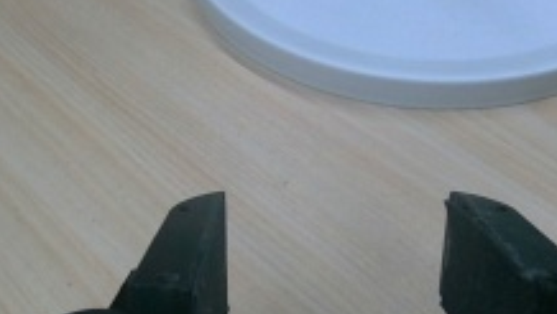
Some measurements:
Q: the depth at the spot at pixel (346, 19)? Tell me briefly.
A: I'd say 8.1 in.
Q: Estimate how far from the lens the spot at pixel (461, 256) is. Tell me briefly.
A: About 3.4 in from the camera.
Q: Which of these two is further from the camera: the spot at pixel (200, 182), the spot at pixel (85, 72)? Tell me briefly.
A: The spot at pixel (85, 72), it's more distant.
Q: how far away is the spot at pixel (389, 179) from the camera in this shot
Tell me briefly.
A: About 6.8 in.
Q: Depth comparison between the spot at pixel (320, 243) and the spot at pixel (548, 3): which is farther? Tell me briefly.
A: The spot at pixel (548, 3), I'd say.
Q: Could you tell me how far apart the spot at pixel (200, 182) and the spot at pixel (461, 256) really are? Tell me briefly.
A: 4.2 in or so.
